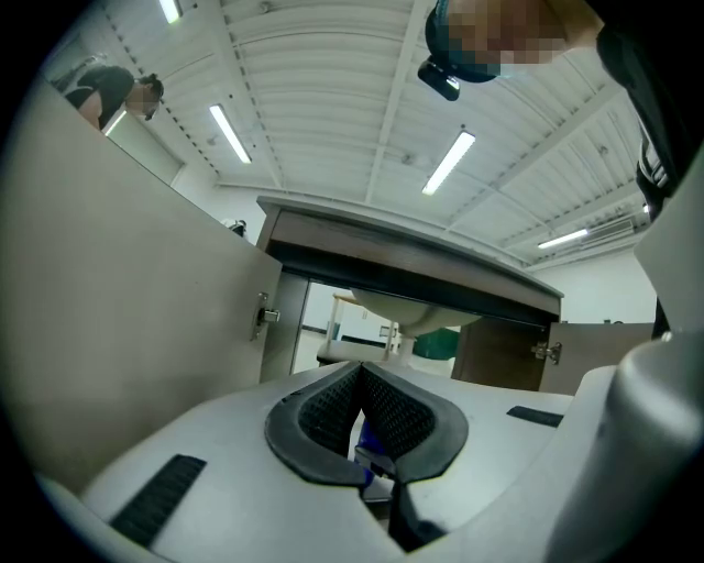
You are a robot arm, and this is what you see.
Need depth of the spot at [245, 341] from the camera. 6.3in
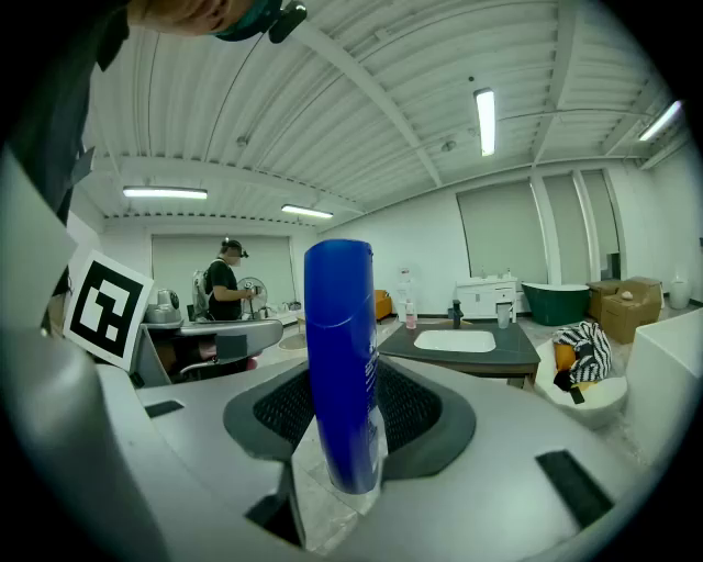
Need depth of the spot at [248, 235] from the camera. 148.5in
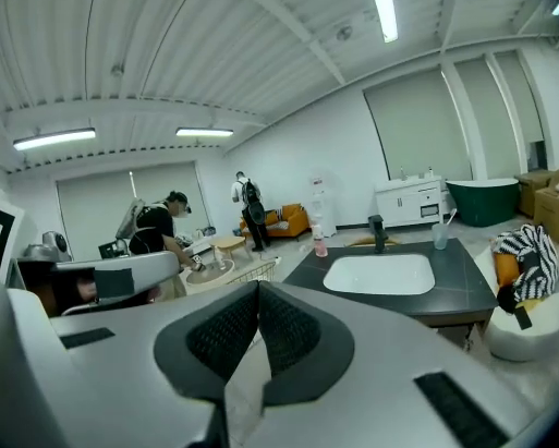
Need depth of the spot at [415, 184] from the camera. 77.8in
